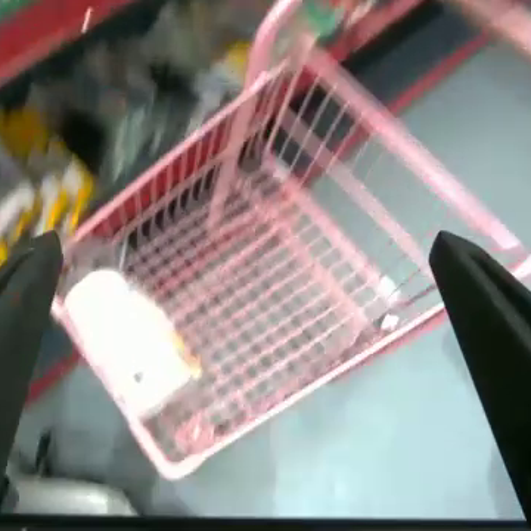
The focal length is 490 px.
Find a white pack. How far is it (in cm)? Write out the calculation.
Location: (127, 332)
Edges: (78, 282), (176, 392)
Size in the image = √((176 − 78)² + (392 − 282)²) = 147 px
Actual size ≈ 16.9 cm
Depth = focal length × actual size / size in the image = 490 × 16.9 / 147 = 56.3 cm
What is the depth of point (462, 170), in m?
1.499
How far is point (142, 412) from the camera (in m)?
0.523
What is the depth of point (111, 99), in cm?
89.0
